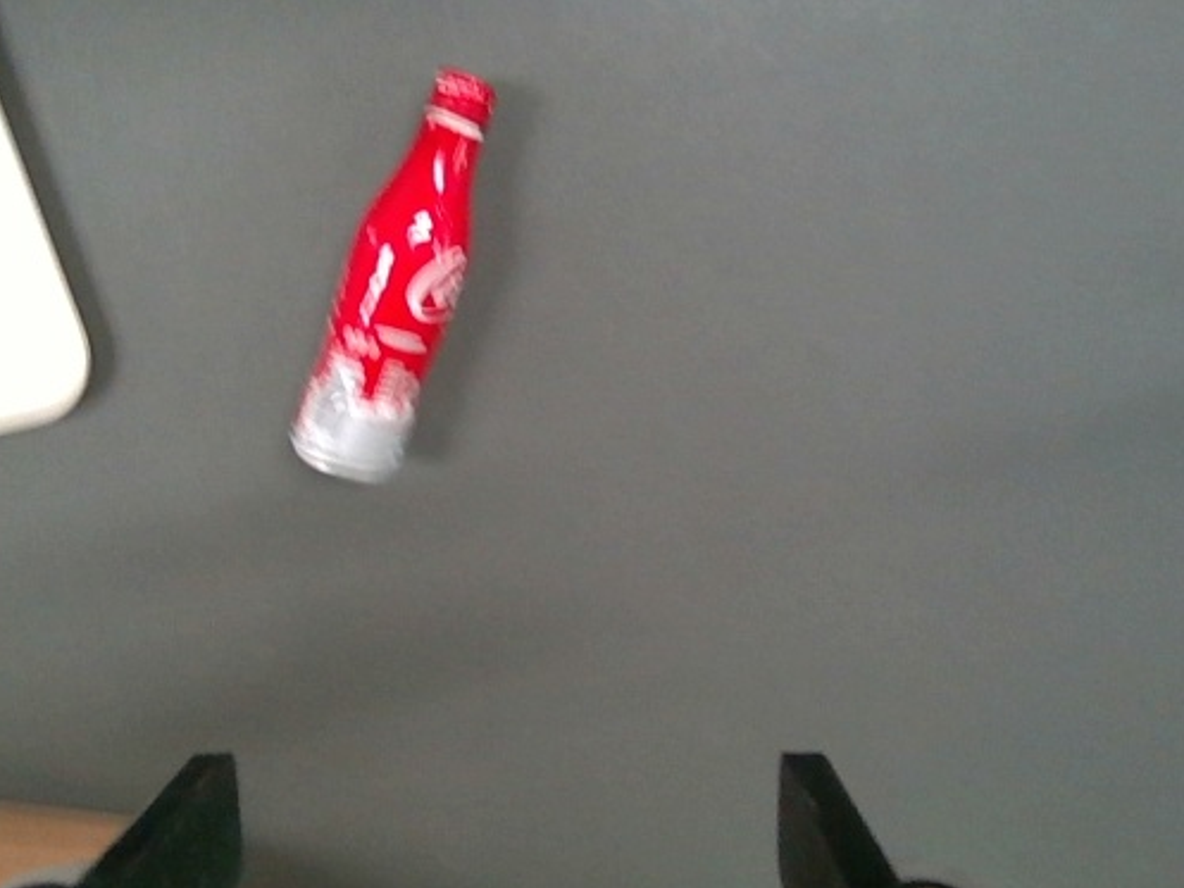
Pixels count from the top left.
Check whether the width of the bottle is under 12cm.
Yep.
Depth estimate for the bottle, please. Reply in plain English.
The estimated depth of the bottle from the camera is 40.6cm.
What is the maximum extent of the bottle? Reply in plain English.
Based on the photo, the length of the bottle is estimated at 19.1cm.
